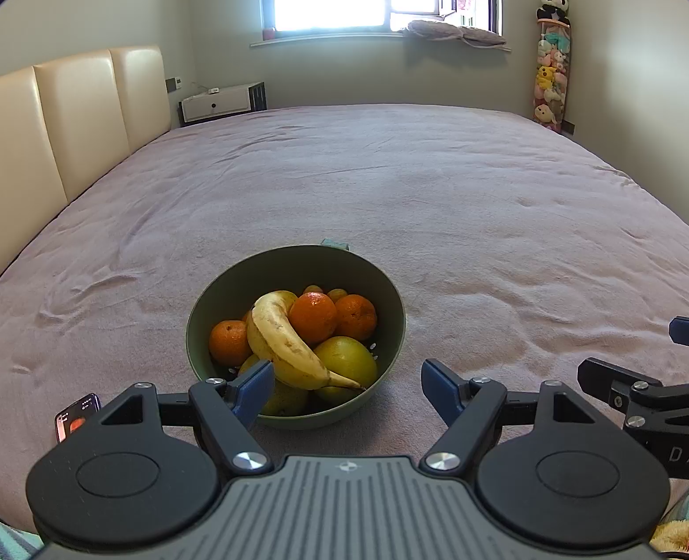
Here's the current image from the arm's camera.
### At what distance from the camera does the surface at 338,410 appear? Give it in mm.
215 mm.

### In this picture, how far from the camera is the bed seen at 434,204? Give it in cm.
57.5 cm.

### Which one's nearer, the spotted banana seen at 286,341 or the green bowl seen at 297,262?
The spotted banana.

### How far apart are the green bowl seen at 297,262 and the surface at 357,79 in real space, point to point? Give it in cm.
212.7 cm.

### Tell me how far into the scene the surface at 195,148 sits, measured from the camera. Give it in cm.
103.9 cm.

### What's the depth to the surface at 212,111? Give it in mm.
1703 mm.

